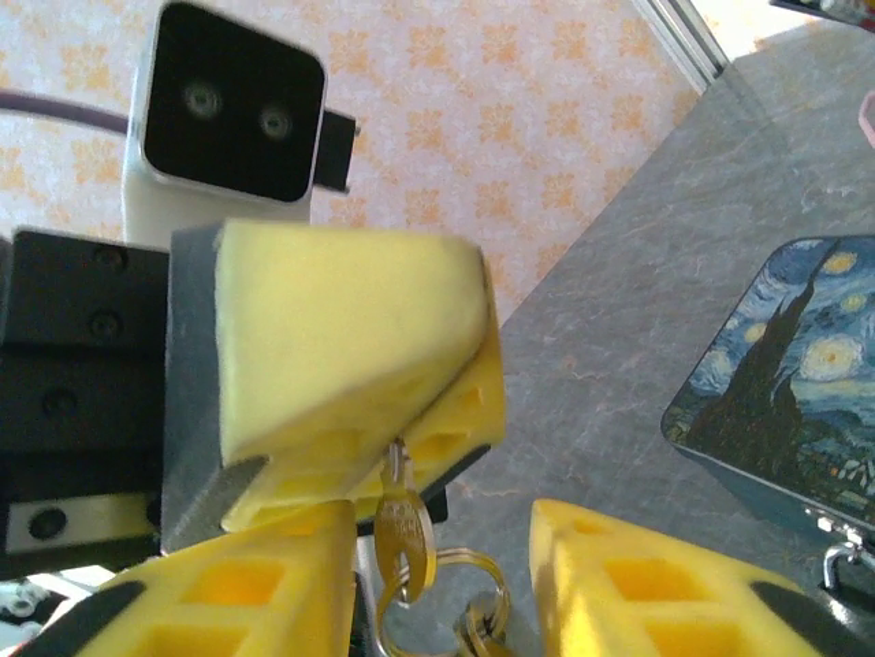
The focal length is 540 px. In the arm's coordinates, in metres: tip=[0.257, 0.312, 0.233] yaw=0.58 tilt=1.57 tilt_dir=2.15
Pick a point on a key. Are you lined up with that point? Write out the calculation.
Key: at (399, 526)
Where the gripper would land if lowered straight down: (445, 525)
Error right in the picture: about -0.001 m
Error up in the picture: about -0.007 m
Picture right, in the arm's axes = (cos(yaw), sin(yaw)) = (cos(0.58), sin(0.58)) = (0.836, 0.548)
Picture up, in the arm's axes = (-sin(yaw), cos(yaw)) = (-0.548, 0.836)
Move = error right * picture right + error up * picture up = -0.001 * (0.836, 0.548) + (-0.007) * (-0.548, 0.836) = (0.003, -0.006) m
New position = tip + move = (0.257, 0.312) + (0.003, -0.006) = (0.260, 0.306) m
Distance to move = sqrt(0.003^2 + (-0.006)^2) = 0.007 m
Lined up (within 0.02 m)? 0.007 < 0.02, so yes
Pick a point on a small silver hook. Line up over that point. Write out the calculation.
Small silver hook: at (836, 555)
Where the gripper would land if lowered straight down: (445, 525)
Error right in the picture: about 0.039 m
Error up in the picture: about 0.075 m, ignoring height (the point only appears below the landing spot because of the viewpoint)
Picture right, in the arm's axes = (cos(yaw), sin(yaw)) = (cos(0.58), sin(0.58)) = (0.836, 0.548)
Picture up, in the arm's axes = (-sin(yaw), cos(yaw)) = (-0.548, 0.836)
Move = error right * picture right + error up * picture up = 0.039 * (0.836, 0.548) + 0.075 * (-0.548, 0.836) = (-0.008, 0.084) m
New position = tip + move = (0.257, 0.312) + (-0.008, 0.084) = (0.249, 0.396) m
Distance to move = sqrt((-0.008)^2 + 0.084^2) = 0.084 m
Already lined up (within 0.02 m)? 0.084 >= 0.02, so no
